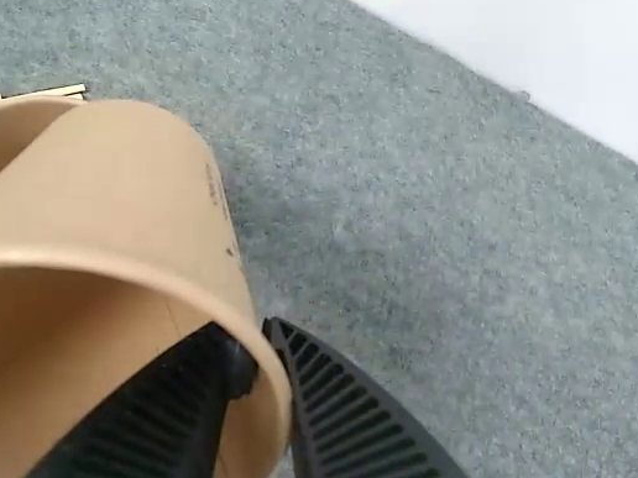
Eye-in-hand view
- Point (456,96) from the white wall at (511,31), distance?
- 6.8cm
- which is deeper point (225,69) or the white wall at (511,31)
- the white wall at (511,31)
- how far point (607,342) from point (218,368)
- 43.5cm
